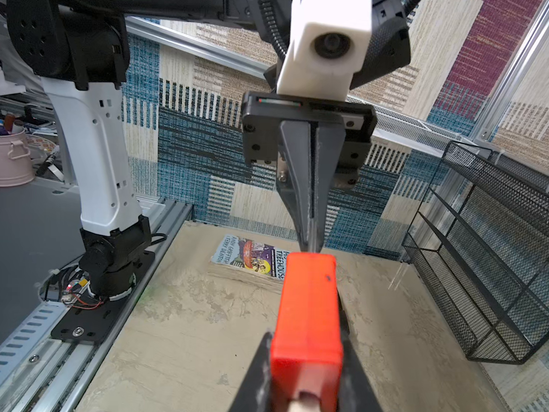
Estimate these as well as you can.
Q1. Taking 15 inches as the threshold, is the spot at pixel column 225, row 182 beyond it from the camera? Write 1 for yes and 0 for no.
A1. 1

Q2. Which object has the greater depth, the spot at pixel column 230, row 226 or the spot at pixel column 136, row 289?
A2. the spot at pixel column 230, row 226

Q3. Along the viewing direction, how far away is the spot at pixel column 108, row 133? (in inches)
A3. 13.9 inches

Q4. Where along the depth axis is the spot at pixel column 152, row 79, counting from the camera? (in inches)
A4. 25.1 inches

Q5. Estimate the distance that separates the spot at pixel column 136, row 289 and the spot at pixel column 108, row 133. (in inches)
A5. 11.3 inches

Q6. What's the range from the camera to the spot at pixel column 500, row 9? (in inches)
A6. 20.5 inches

